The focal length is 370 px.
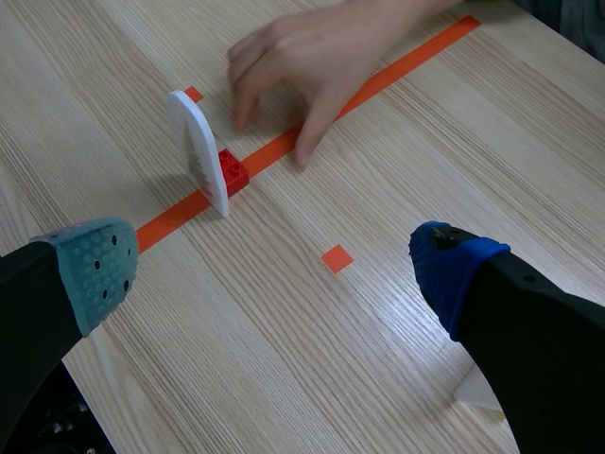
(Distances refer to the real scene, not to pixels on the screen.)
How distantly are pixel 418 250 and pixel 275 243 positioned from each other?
0.211 meters

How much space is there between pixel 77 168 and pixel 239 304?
19.3 centimetres

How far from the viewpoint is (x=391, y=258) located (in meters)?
0.313

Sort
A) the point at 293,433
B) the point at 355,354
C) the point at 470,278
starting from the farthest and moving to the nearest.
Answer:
the point at 355,354, the point at 293,433, the point at 470,278

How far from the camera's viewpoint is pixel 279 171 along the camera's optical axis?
339 mm

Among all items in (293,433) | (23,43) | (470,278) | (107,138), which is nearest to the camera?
(470,278)

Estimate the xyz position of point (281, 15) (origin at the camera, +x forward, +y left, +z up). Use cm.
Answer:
(41.8, 3.0, 23.9)

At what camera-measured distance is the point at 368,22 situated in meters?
0.306

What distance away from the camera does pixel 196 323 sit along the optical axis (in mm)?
283

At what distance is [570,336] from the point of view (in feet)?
0.205

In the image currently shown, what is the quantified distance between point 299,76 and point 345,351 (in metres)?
0.223

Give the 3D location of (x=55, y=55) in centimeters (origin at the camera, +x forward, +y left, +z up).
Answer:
(37.7, 26.1, 17.6)

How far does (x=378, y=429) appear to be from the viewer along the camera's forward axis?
26.3cm

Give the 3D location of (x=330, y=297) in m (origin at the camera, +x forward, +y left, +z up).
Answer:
(0.298, -0.018, -0.058)

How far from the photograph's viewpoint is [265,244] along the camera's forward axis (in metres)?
0.311

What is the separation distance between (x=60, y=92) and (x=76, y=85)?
0.053 ft

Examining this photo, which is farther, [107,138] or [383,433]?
[107,138]

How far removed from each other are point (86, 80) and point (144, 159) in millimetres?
116

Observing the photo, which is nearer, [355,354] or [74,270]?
[74,270]

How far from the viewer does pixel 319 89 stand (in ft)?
1.025

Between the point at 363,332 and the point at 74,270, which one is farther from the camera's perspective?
the point at 363,332

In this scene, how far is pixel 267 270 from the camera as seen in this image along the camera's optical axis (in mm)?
303

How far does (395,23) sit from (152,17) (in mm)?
271
